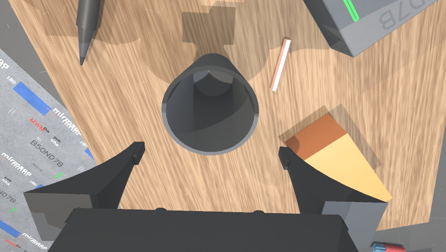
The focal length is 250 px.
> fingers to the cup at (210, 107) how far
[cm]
~10.5 centimeters
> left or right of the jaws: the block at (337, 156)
right
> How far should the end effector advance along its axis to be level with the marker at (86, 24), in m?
~0.118 meters
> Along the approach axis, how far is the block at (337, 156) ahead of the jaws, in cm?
~8.4 centimeters
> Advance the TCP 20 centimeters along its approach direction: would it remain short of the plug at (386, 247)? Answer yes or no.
no
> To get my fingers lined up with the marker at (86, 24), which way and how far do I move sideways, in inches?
left: 4.4 inches
